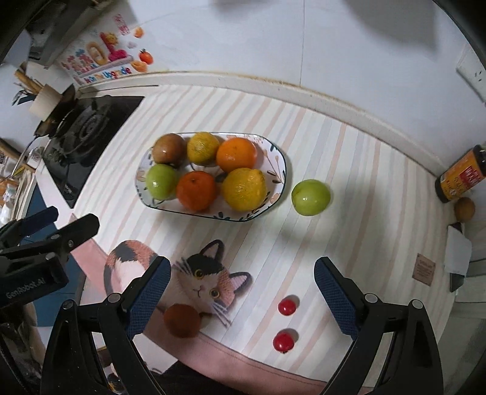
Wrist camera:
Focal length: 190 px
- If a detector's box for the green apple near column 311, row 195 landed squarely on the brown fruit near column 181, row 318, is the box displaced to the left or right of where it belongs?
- left
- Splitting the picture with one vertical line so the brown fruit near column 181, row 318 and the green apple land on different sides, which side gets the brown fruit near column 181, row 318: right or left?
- left
